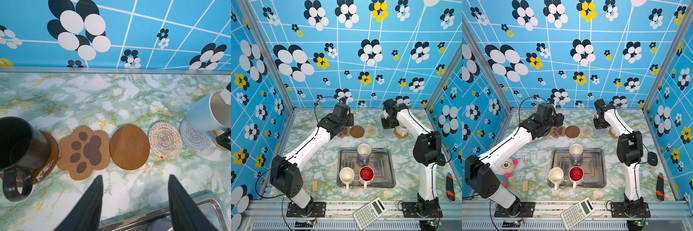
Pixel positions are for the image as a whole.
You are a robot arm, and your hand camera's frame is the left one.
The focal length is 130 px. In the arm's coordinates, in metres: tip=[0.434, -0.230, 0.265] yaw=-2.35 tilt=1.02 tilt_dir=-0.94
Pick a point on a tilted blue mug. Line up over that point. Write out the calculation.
Tilted blue mug: at (200, 115)
Spot straight below the gripper: (106, 187)
Gap right in the image ~ 0.198 m
Gap up in the image ~ 0.137 m
Image right, in the arm's axes = (cos(yaw), sin(yaw)) = (cos(-2.35), sin(-2.35)) = (-0.703, -0.711)
Image up, in the arm's axes = (-sin(yaw), cos(yaw)) = (0.711, -0.703)
Move = gap right * image right + gap up * image up = 0.198 * (-0.703, -0.711) + 0.137 * (0.711, -0.703) = (-0.042, -0.237) m
Goal = tip + move = (0.434, -0.230) + (-0.042, -0.237) = (0.392, -0.467) m
Length of the move = sqrt((-0.042)**2 + (-0.237)**2) = 0.241 m
Lined up to begin with (within 0.02 m)? 0.241 >= 0.02, so no
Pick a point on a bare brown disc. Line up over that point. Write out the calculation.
Bare brown disc: at (130, 147)
Spot straight below the gripper: (106, 187)
Gap right in the image ~ 0.054 m
Gap up in the image ~ 0.088 m
Image right, in the arm's axes = (cos(yaw), sin(yaw)) = (cos(-2.35), sin(-2.35)) = (-0.703, -0.711)
Image up, in the arm's axes = (-sin(yaw), cos(yaw)) = (0.711, -0.703)
Move = gap right * image right + gap up * image up = 0.054 * (-0.703, -0.711) + 0.088 * (0.711, -0.703) = (0.025, -0.100) m
Goal = tip + move = (0.434, -0.230) + (0.025, -0.100) = (0.459, -0.330) m
Length of the move = sqrt(0.025**2 + (-0.100)**2) = 0.103 m
Lined up to begin with (within 0.02 m)? 0.103 >= 0.02, so no
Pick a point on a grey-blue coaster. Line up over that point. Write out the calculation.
Grey-blue coaster: at (194, 138)
Spot straight below the gripper: (106, 187)
Gap right in the image ~ 0.260 m
Gap up in the image ~ 0.124 m
Image right, in the arm's axes = (cos(yaw), sin(yaw)) = (cos(-2.35), sin(-2.35)) = (-0.703, -0.711)
Image up, in the arm's axes = (-sin(yaw), cos(yaw)) = (0.711, -0.703)
Move = gap right * image right + gap up * image up = 0.260 * (-0.703, -0.711) + 0.124 * (0.711, -0.703) = (-0.095, -0.272) m
Goal = tip + move = (0.434, -0.230) + (-0.095, -0.272) = (0.339, -0.502) m
Length of the move = sqrt((-0.095)**2 + (-0.272)**2) = 0.288 m
Lined up to begin with (within 0.02 m)? 0.288 >= 0.02, so no
